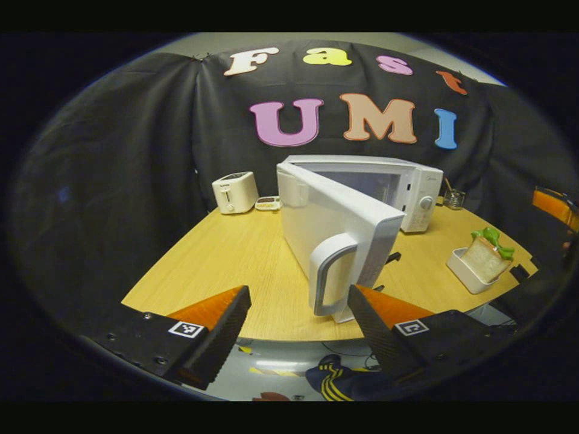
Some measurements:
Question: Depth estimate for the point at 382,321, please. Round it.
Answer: 8 cm

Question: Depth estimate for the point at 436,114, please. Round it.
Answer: 56 cm

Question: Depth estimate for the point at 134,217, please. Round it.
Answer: 56 cm

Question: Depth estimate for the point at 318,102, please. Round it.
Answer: 66 cm

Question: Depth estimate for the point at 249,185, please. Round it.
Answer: 73 cm

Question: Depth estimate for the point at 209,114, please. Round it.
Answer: 70 cm

